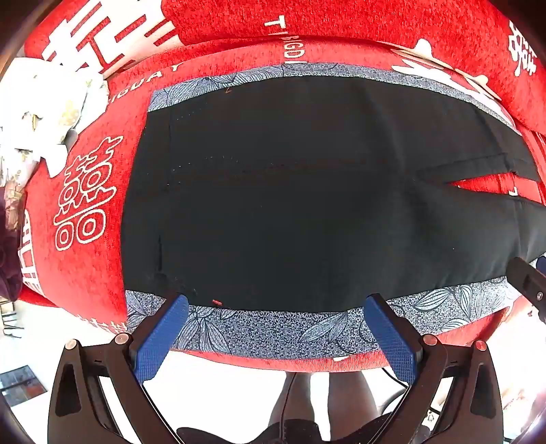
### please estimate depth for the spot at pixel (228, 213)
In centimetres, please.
19.3 centimetres

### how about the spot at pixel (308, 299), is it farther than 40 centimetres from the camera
nope

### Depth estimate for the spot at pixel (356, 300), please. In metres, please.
0.169 metres

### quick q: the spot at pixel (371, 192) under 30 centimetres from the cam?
yep

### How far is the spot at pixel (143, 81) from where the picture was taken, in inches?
9.7 inches

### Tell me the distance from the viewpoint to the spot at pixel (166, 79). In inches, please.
9.5 inches

